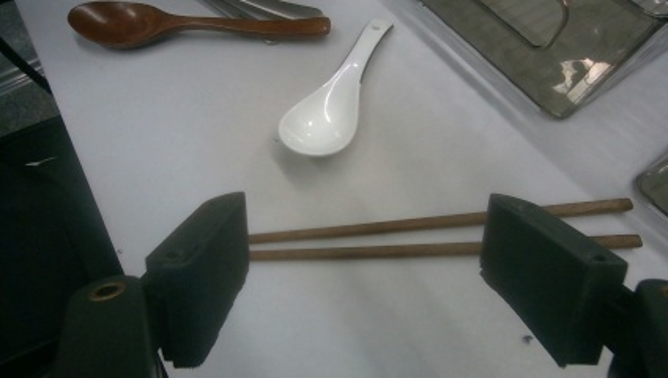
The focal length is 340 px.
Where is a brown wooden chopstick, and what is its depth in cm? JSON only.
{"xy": [578, 208], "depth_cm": 18.8}
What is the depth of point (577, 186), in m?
0.20
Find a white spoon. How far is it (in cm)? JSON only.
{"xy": [319, 123], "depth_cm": 20.1}
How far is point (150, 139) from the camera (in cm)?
21.5
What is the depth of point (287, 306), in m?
0.17
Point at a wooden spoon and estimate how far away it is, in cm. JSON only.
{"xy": [118, 24], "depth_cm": 23.7}
